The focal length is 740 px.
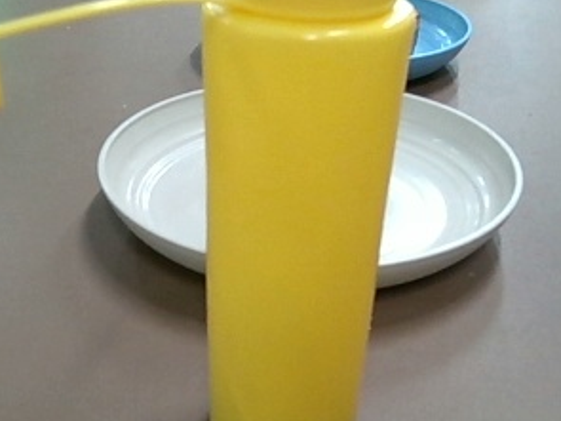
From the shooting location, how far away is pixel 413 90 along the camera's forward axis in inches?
20.23

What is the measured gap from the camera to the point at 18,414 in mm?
240

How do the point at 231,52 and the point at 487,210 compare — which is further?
the point at 487,210

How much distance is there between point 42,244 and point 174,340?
9.4cm

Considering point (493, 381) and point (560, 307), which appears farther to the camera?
point (560, 307)

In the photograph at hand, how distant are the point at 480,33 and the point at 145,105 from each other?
305 millimetres

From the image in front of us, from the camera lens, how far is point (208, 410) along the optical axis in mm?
244

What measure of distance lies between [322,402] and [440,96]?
0.344m

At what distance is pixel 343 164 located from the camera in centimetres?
16.4

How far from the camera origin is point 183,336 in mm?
278

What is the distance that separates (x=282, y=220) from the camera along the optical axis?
0.170 metres

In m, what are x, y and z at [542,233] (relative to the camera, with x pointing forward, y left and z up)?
(0.354, -0.124, -0.012)

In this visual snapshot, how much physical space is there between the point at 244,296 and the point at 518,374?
0.130 metres

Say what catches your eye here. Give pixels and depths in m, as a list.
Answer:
- beige plate (472, 189): 0.366 m

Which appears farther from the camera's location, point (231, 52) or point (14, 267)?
point (14, 267)

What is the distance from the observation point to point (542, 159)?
426 mm

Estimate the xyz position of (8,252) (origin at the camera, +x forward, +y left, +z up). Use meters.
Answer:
(0.326, 0.122, -0.019)

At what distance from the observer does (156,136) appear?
395 millimetres
